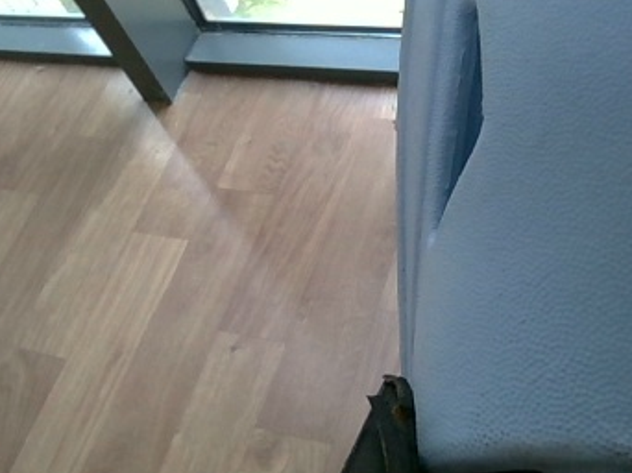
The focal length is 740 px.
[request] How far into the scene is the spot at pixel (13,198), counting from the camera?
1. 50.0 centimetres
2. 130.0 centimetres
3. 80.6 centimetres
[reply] 2
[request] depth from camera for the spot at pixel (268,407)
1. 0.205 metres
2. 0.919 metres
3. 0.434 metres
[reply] 2
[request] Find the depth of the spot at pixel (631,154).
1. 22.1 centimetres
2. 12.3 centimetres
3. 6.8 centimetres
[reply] 3
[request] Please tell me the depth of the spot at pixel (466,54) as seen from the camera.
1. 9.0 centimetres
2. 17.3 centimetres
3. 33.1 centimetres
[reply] 1
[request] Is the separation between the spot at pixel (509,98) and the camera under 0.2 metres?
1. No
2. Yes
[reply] 2
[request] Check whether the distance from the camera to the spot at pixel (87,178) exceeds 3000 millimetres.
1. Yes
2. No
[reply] 2
